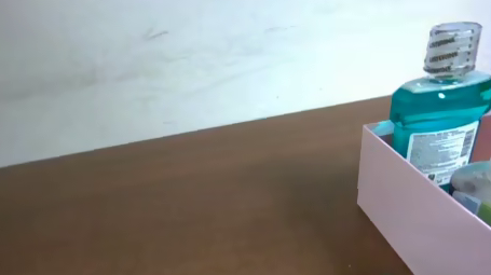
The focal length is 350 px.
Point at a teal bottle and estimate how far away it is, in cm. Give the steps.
Location: (442, 100)
Opposite edges: (405, 84), (482, 114)
Apparent span = sqrt((482 - 405)^2 + (114 - 84)^2) = 83 px
Physical span ≈ 6.9 cm
Depth = focal length * physical span / apparent span = 350 * 6.9 / 83 = 29.1 cm
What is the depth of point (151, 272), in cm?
34.7
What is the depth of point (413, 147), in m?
0.301
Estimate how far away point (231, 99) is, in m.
0.611
